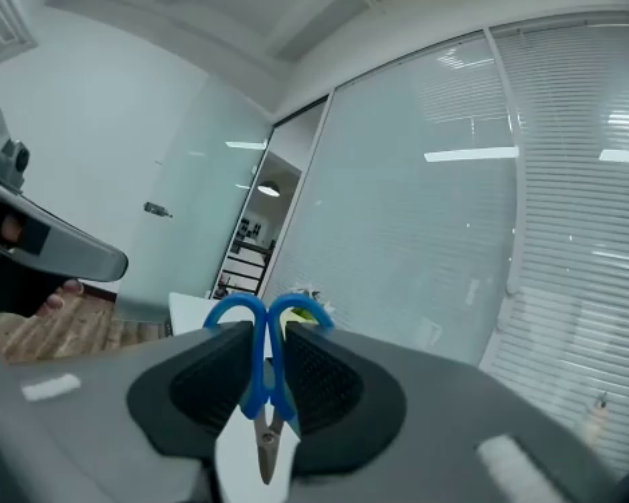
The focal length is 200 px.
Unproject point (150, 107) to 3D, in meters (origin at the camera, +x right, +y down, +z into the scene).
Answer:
(-1.387, -1.243, 1.112)

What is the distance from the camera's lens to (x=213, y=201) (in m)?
1.731

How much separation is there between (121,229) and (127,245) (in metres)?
0.149

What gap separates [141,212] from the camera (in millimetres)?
1266

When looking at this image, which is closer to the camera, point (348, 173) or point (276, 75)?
point (348, 173)

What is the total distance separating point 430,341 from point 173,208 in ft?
6.252

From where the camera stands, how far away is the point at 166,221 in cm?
142.6

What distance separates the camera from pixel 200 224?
1679mm

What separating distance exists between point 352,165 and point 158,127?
1660 mm

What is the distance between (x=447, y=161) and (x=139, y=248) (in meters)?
2.090

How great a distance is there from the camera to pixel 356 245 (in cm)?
93.1

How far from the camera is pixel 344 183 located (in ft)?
3.529

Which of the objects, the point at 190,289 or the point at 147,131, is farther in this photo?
the point at 190,289

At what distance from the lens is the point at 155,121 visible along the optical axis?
1.177 m

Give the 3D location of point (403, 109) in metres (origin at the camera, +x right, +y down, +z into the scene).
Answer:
(0.501, -0.717, 0.895)

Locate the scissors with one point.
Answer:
(261, 368)

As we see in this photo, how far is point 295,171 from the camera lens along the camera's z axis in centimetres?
268.3

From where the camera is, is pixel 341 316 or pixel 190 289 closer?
pixel 341 316
